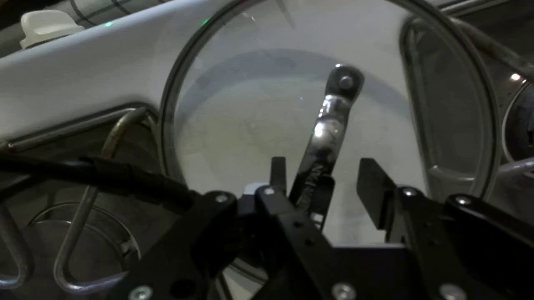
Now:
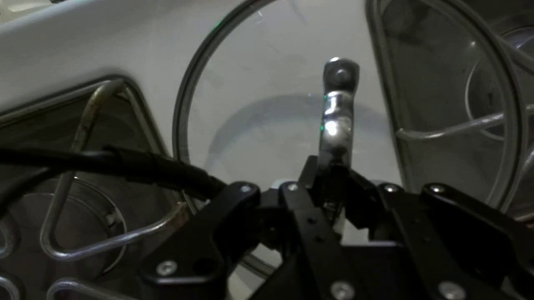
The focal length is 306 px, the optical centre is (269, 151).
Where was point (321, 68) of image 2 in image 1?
hidden
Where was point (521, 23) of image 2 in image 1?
out of view
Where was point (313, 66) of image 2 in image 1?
hidden
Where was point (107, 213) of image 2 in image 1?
[122, 241]
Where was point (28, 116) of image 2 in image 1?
[47, 141]
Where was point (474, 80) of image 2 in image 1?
[513, 116]
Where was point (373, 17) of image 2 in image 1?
[408, 49]
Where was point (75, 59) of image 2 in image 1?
[98, 86]
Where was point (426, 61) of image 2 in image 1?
[463, 96]
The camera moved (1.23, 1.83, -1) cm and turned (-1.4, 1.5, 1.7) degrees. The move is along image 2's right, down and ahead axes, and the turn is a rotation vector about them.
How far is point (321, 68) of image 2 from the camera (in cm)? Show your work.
Same point in image 1: hidden, so can't triangulate
Depth ≈ 22.3 cm
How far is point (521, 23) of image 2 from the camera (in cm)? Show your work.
Same point in image 1: out of view, so can't triangulate
Depth ≈ 22.8 cm
